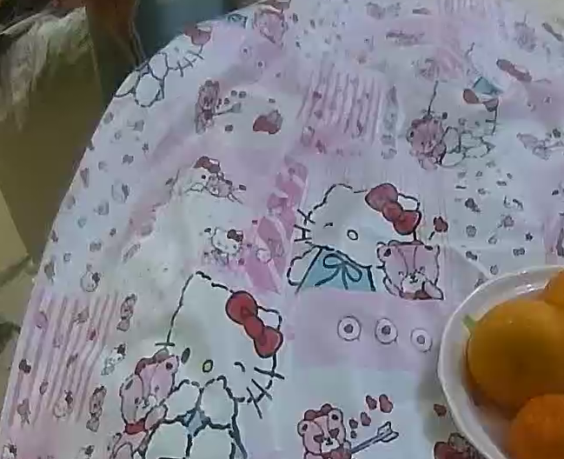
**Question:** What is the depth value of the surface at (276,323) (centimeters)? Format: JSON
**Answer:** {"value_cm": 32.3}

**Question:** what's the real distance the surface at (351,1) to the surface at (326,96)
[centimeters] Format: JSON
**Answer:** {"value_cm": 26.2}

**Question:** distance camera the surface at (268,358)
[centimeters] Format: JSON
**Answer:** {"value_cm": 30.1}

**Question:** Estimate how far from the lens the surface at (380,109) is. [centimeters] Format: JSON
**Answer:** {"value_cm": 54.5}

